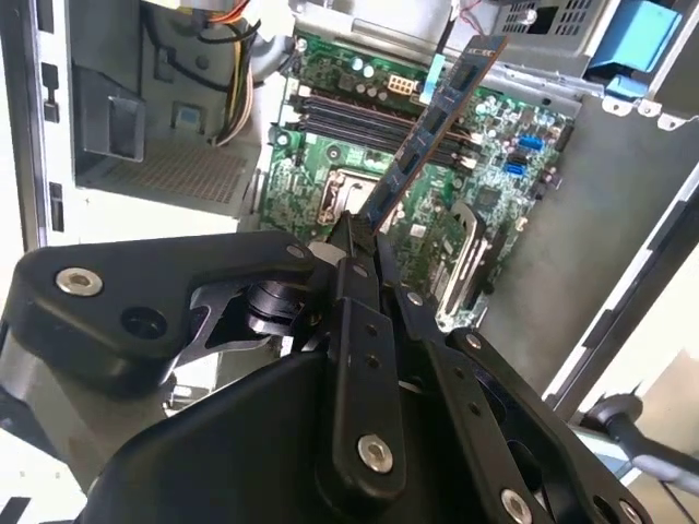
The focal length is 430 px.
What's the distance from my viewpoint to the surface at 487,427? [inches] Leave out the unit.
3.0
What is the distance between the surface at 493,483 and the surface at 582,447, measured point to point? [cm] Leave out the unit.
3.7
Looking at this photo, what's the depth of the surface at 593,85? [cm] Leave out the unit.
22.2
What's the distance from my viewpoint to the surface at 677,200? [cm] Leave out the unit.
24.0
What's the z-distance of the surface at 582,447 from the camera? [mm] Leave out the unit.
90
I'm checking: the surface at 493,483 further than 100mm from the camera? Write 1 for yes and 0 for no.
0
